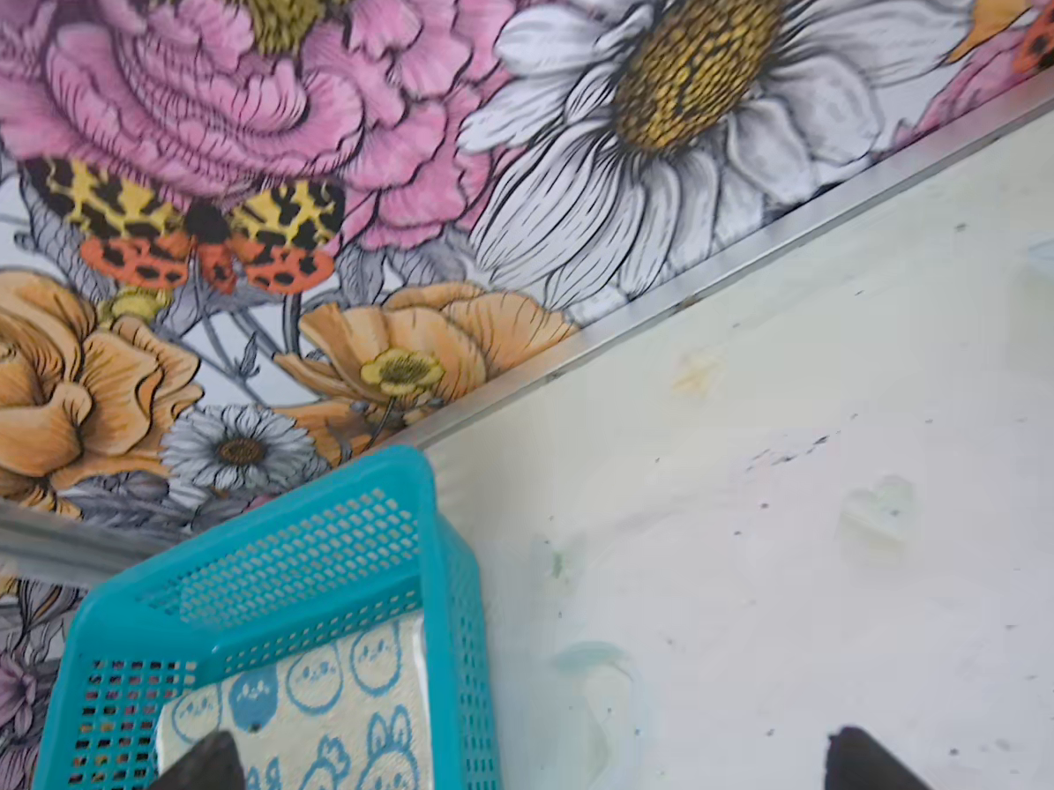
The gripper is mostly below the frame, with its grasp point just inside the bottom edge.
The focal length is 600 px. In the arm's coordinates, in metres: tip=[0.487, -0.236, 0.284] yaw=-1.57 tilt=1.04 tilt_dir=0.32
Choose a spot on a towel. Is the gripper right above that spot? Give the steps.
Towel: at (325, 719)
Spot straight below the gripper: (779, 770)
Gap right in the image ≈ -0.279 m
Gap up in the image ≈ 0.032 m
Image right, in the arm's axes = (cos(yaw), sin(yaw)) = (cos(-1.57), sin(-1.57)) = (0.001, -1.000)
Image up, in the arm's axes = (-sin(yaw), cos(yaw)) = (1.000, 0.001)
Move = gap right × image right + gap up × image up = -0.279 × (0.001, -1.000) + 0.032 × (1.000, 0.001) = (0.032, 0.279) m
New position = tip + move = (0.487, -0.236) + (0.032, 0.279) = (0.519, 0.043) m
Distance to move = √(0.032² + 0.279²) = 0.281 m
Lined up (within 0.02 m)? 0.281 ≥ 0.02, so no
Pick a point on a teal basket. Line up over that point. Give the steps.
Teal basket: at (349, 553)
Spot straight below the gripper: (779, 770)
Gap right in the image ≈ -0.262 m
Gap up in the image ≈ 0.133 m
Image right, in the arm's axes = (cos(yaw), sin(yaw)) = (cos(-1.57), sin(-1.57)) = (0.001, -1.000)
Image up, in the arm's axes = (-sin(yaw), cos(yaw)) = (1.000, 0.001)
Move = gap right × image right + gap up × image up = -0.262 × (0.001, -1.000) + 0.133 × (1.000, 0.001) = (0.133, 0.262) m
New position = tip + move = (0.487, -0.236) + (0.133, 0.262) = (0.620, 0.026) m
Distance to move = √(0.133² + 0.262²) = 0.294 m
Lined up before the move (within 0.02 m)? 0.294 ≥ 0.02, so no
